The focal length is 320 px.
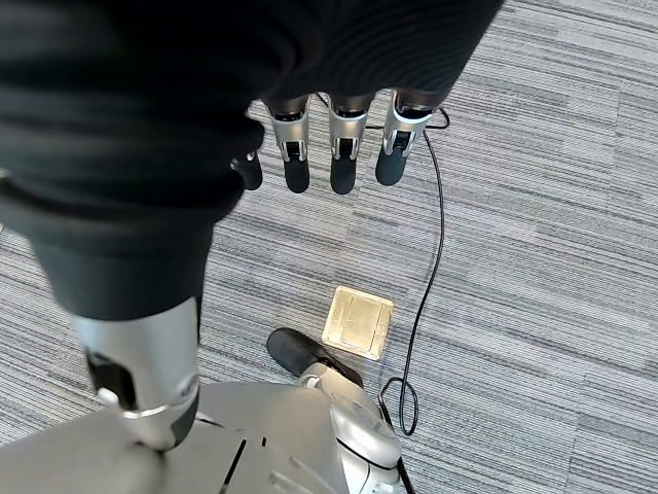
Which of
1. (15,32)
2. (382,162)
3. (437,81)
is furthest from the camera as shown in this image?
(382,162)

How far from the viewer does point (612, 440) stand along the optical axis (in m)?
0.55

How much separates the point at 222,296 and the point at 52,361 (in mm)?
331

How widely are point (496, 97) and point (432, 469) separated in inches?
28.62

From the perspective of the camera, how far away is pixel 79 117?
4.0 cm

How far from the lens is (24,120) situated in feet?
0.13

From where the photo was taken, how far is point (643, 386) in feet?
1.83

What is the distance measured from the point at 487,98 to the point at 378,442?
2.289ft

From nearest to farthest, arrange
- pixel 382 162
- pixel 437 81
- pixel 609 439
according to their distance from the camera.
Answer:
pixel 437 81, pixel 382 162, pixel 609 439

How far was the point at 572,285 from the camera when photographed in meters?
0.59

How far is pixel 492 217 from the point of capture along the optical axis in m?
0.62

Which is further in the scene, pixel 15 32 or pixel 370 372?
pixel 370 372

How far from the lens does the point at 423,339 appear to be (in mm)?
593

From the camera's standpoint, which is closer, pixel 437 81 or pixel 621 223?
pixel 437 81

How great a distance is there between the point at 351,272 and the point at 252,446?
503mm

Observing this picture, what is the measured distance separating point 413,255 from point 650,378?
457 millimetres

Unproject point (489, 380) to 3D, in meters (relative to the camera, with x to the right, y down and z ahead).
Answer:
(0.313, 0.208, 0.575)

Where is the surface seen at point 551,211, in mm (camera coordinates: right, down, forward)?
(455, -97, 621)

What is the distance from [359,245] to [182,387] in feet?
1.88

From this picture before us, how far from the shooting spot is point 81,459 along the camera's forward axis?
74 millimetres

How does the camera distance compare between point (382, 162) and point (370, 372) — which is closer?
point (382, 162)

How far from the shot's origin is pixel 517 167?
25.30 inches

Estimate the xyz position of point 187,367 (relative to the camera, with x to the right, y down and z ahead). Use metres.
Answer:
(-0.026, 0.022, 0.068)
